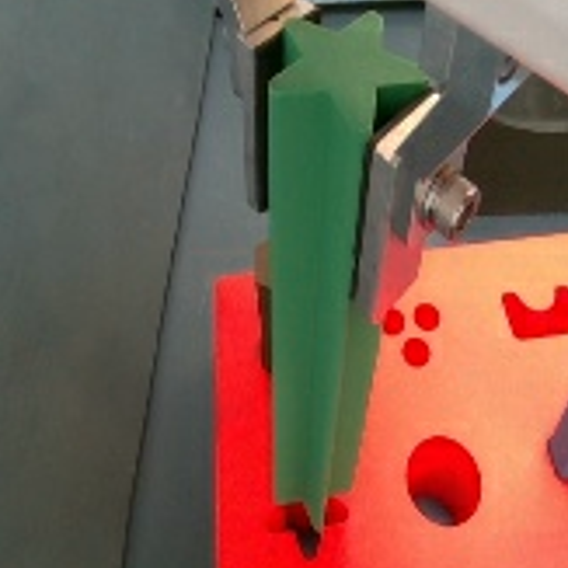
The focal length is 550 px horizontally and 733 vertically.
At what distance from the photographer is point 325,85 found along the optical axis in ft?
0.41

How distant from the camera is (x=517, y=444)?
0.26 meters

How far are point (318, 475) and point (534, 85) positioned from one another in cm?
36.8

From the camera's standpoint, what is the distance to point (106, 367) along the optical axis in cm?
32.0

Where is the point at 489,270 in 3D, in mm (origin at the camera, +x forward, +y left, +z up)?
(317, -120, 6)

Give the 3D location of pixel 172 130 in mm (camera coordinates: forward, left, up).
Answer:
(446, 89, 91)

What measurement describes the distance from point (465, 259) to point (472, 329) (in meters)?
0.04

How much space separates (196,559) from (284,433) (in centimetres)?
12.8

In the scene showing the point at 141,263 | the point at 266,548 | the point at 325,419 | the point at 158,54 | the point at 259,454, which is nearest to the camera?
the point at 325,419

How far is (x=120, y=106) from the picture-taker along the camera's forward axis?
1.344ft

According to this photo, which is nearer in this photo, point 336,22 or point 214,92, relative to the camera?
point 214,92

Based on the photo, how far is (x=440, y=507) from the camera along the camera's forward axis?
0.950 ft

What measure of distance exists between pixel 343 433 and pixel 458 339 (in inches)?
4.95

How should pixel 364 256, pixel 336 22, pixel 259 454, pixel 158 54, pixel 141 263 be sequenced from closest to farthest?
pixel 364 256 < pixel 259 454 < pixel 141 263 < pixel 158 54 < pixel 336 22

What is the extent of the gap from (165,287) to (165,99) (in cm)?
13.7

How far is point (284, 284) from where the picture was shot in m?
0.16

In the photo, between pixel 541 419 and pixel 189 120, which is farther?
pixel 189 120

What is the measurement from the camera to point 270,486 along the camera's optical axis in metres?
0.26

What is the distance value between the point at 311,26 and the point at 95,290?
0.23m

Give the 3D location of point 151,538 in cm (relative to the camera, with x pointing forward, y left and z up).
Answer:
(29.6, 7.4, -10.6)

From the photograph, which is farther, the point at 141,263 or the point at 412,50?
the point at 412,50

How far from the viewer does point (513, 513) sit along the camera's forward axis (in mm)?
242

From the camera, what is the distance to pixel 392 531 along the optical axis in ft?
0.79
